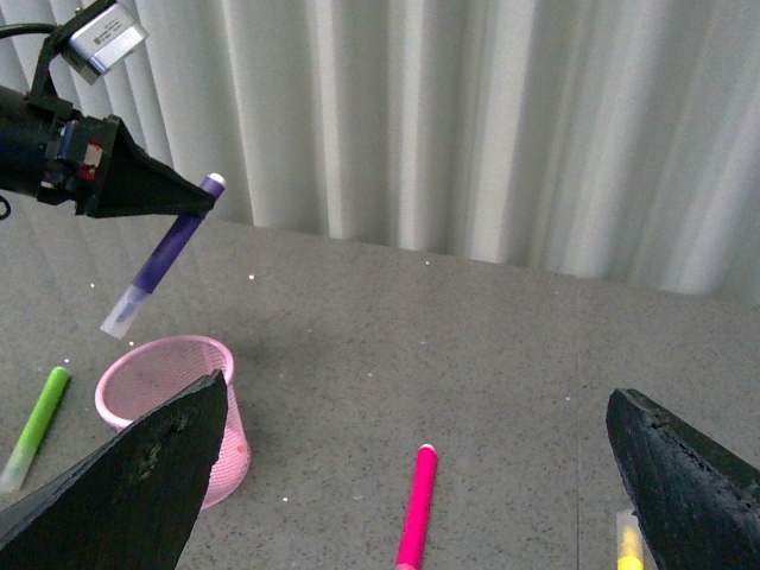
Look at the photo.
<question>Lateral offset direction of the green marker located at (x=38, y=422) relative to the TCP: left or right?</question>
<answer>left</answer>
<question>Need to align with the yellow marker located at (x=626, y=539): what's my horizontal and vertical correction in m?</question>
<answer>right by 0.160; down by 0.238</answer>
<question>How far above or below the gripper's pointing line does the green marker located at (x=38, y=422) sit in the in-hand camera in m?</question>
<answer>down by 0.235</answer>
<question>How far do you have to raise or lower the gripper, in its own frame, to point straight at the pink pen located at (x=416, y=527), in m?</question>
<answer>down by 0.236</answer>
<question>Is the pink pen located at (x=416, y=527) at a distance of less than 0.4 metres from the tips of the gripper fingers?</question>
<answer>yes</answer>
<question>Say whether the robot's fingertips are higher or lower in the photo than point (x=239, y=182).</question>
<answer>lower</answer>
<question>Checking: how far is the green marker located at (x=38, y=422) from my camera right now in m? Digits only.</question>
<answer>0.409</answer>
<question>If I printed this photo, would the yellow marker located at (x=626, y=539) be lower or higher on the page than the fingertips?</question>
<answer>lower</answer>
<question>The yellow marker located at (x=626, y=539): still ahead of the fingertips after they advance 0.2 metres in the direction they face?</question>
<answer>no</answer>
